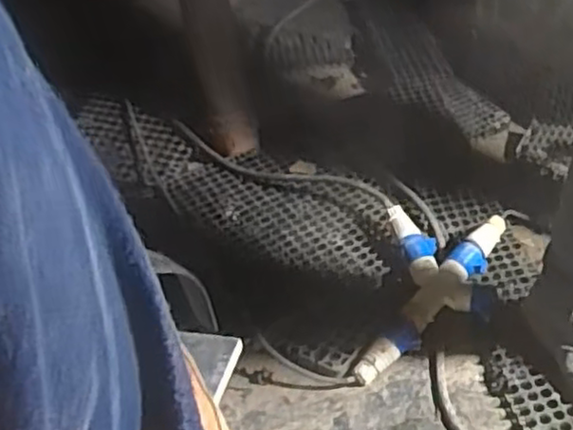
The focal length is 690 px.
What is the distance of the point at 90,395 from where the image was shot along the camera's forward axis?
142mm

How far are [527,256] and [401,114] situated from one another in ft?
1.798

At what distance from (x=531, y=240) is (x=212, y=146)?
0.691 metres

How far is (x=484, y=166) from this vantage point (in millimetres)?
1442

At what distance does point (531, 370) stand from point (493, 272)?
0.214m

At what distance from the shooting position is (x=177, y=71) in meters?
1.798

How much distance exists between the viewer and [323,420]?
1027mm

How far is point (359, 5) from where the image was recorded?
193.1 cm

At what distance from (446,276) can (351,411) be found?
10.67 inches

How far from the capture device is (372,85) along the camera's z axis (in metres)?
1.750

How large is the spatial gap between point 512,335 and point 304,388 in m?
0.342

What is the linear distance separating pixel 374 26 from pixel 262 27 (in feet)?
1.177

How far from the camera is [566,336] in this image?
0.988 meters

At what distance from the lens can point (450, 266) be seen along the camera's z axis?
1116 millimetres

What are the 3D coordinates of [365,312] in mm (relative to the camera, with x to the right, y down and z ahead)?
(142, 171, 1195)

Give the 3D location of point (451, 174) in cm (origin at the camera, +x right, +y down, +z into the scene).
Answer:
(35.8, -8.7, 146.6)

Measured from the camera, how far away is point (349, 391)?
1.064 meters

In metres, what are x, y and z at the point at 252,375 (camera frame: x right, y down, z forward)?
(-0.048, 0.256, 1.112)
